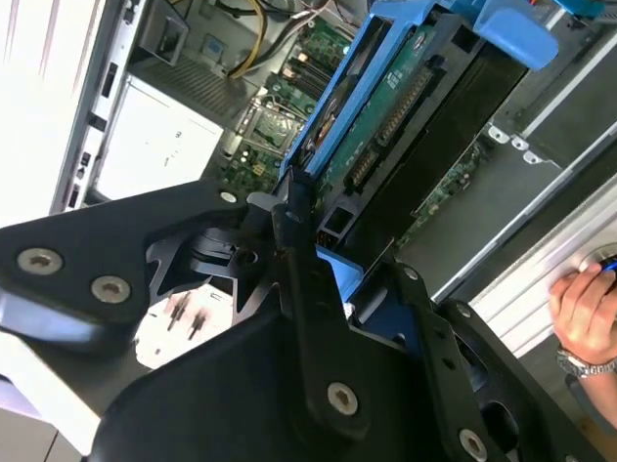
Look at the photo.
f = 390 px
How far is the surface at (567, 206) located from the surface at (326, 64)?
roughly 25.8 centimeters

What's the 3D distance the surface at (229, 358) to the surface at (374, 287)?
roughly 7.0 centimeters

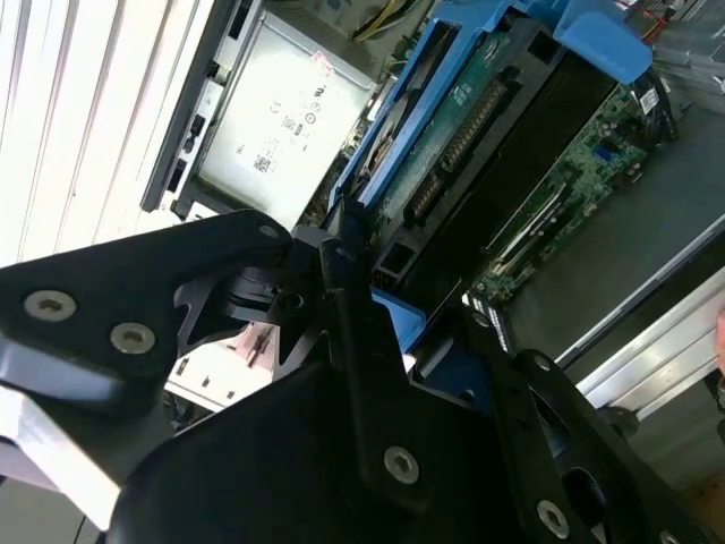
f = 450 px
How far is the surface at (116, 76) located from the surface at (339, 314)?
roughly 46.1 centimeters

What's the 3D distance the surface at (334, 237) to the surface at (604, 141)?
roughly 38.1 centimeters

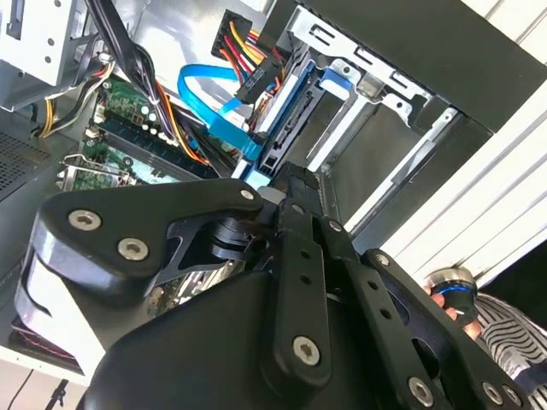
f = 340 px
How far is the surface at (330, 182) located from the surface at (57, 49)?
roughly 25.6 centimeters

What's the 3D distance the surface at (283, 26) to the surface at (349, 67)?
roughly 4.1 centimeters

